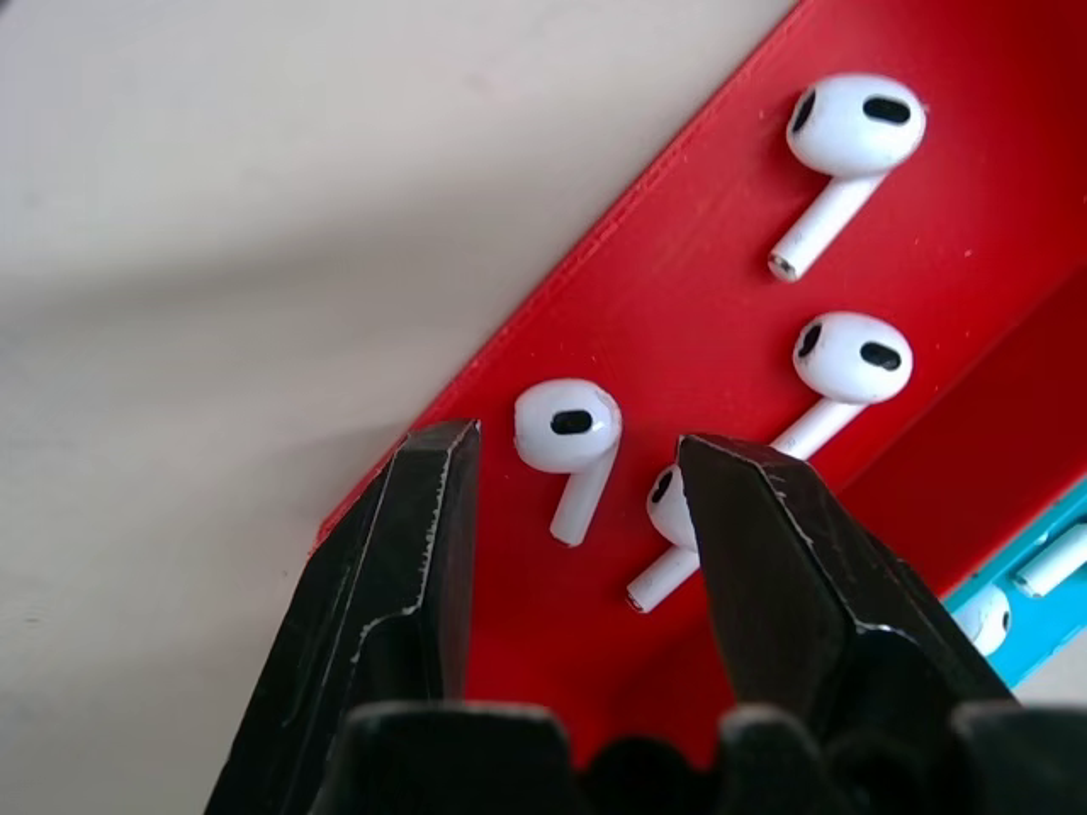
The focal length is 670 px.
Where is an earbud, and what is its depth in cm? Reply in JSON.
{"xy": [858, 123], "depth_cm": 9.5}
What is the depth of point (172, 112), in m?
0.096
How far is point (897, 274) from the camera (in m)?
0.117
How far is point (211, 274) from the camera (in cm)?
10.3
